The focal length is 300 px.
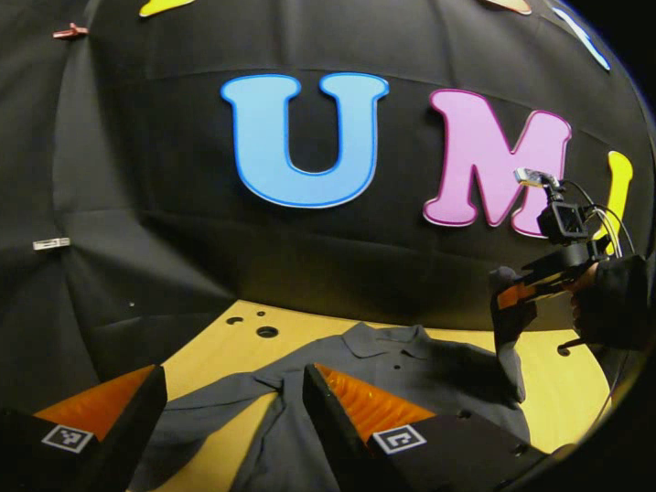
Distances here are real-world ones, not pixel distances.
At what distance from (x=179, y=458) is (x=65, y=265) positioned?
57.9 centimetres

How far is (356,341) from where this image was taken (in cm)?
63.1

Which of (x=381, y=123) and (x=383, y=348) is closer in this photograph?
(x=381, y=123)

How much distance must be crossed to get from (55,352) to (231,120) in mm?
769

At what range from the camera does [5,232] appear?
0.33 m

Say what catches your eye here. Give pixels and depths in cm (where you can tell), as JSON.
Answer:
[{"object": "pinched sleeve", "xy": [510, 351]}, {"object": "shirt", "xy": [291, 452], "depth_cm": 30.9}, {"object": "table", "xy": [200, 488]}]

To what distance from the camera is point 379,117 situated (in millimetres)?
516

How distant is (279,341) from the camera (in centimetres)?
60.9

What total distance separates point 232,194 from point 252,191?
50 millimetres

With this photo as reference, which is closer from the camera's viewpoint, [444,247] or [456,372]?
[456,372]

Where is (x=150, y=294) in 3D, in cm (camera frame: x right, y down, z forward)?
(-46.0, 15.4, 65.8)

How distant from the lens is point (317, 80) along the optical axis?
50.2 centimetres

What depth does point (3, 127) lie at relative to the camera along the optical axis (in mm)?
278

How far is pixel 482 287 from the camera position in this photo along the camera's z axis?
637 millimetres

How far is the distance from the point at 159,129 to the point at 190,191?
192 millimetres

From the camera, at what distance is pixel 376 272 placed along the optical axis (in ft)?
2.16

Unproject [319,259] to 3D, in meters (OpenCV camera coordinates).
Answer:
(-0.018, 0.034, 0.658)
